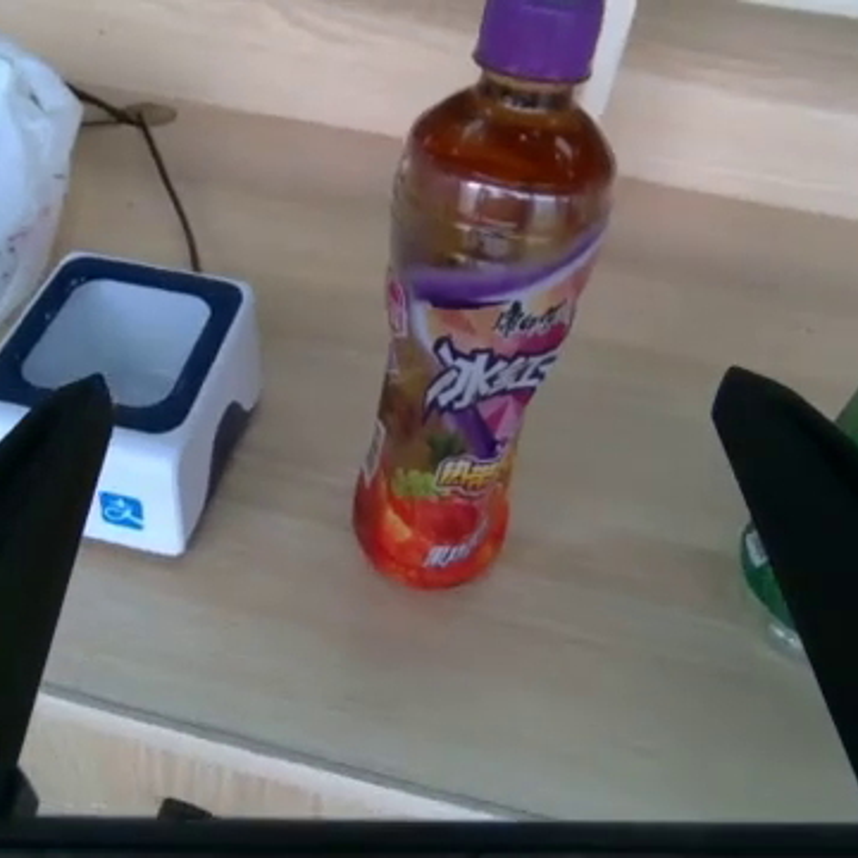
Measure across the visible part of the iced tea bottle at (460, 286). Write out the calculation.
Physical size ~ 5.5 cm
Edge pixels: (387, 277), (574, 302)
Apparent size = sqrt((574 - 387)**2 + (302 - 277)**2) = 189 px
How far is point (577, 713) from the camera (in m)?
0.304
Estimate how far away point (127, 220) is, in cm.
52.6
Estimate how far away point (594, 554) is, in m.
0.356
